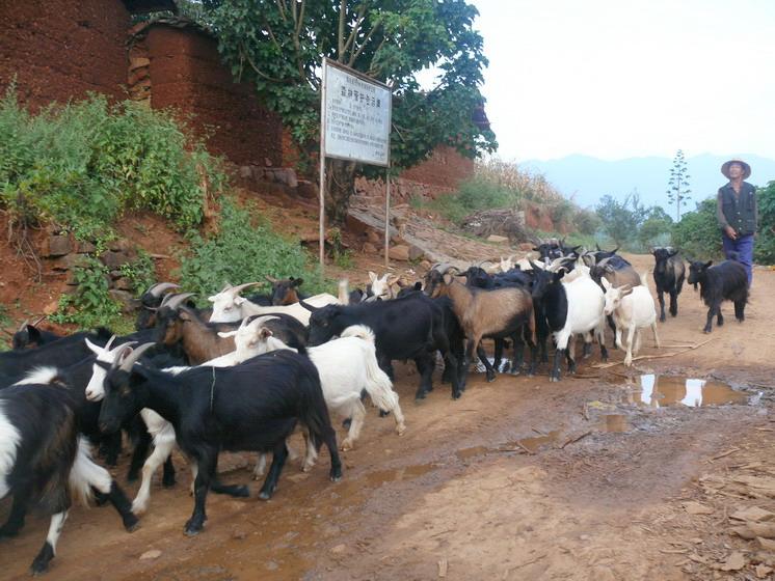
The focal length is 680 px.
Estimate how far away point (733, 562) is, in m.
3.404
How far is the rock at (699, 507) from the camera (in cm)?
402.3
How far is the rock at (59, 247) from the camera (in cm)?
814.8
